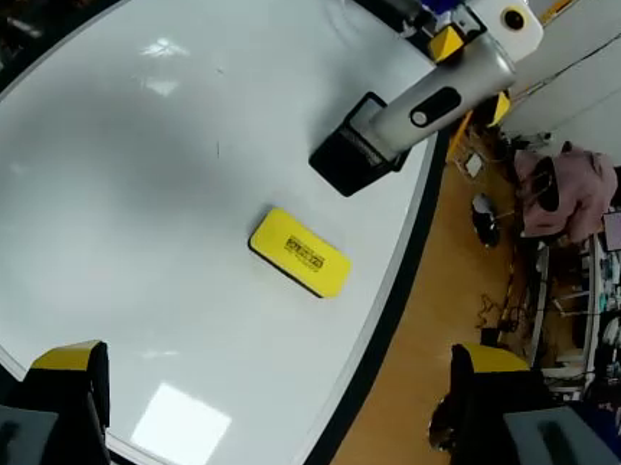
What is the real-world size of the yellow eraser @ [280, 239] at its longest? 109mm
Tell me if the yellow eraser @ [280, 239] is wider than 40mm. yes
